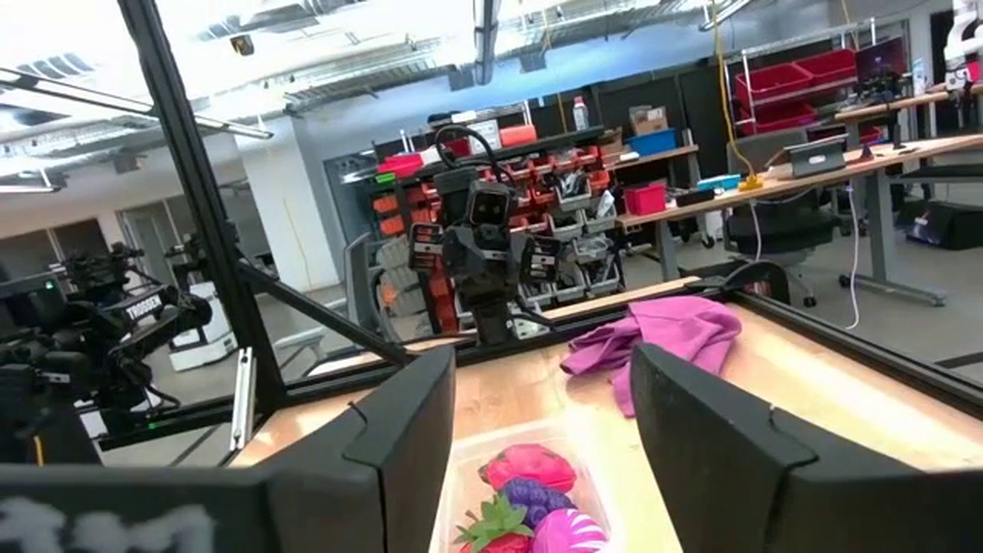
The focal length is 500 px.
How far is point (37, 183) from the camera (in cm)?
455.3
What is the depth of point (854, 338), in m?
0.519
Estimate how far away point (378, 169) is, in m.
2.712
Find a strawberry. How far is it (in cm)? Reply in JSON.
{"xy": [507, 532], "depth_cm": 31.9}
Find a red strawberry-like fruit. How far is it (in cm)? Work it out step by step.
Position in the image: (524, 461)
Edges: (483, 466), (572, 469)
Size in pixels = sqrt((572 - 483)^2 + (469 - 466)^2) = 89 px
Real size: about 7.3 cm
Depth = focal length * real size / size in pixels = 500 * 7.3 / 89 = 41.0 cm
